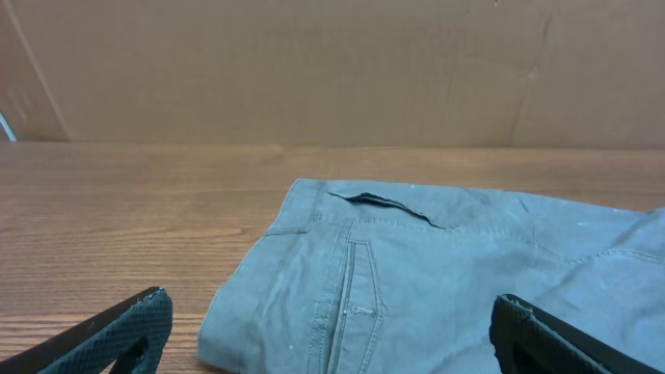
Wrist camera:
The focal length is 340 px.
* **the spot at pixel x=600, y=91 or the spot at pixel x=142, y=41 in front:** the spot at pixel x=142, y=41
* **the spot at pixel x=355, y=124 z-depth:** 60.3 centimeters
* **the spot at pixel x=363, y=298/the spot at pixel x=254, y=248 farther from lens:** the spot at pixel x=254, y=248
